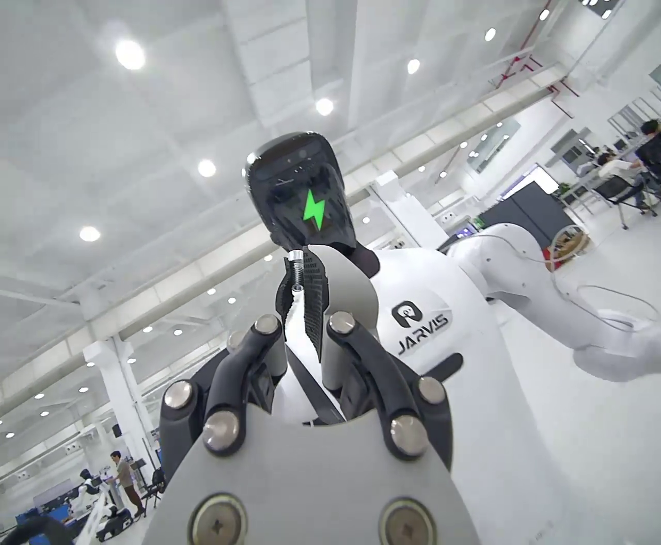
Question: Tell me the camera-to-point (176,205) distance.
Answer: ~4.00 metres

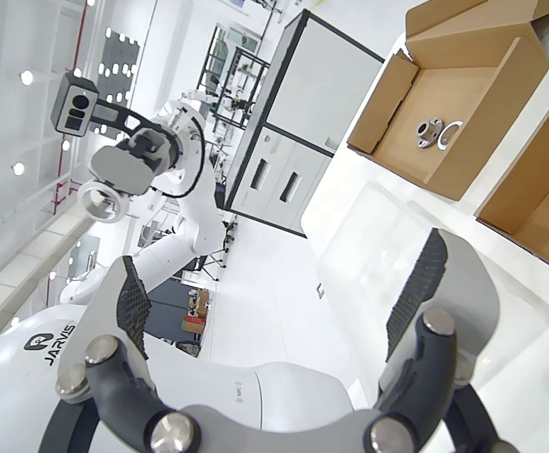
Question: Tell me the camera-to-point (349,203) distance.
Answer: ~0.72 metres

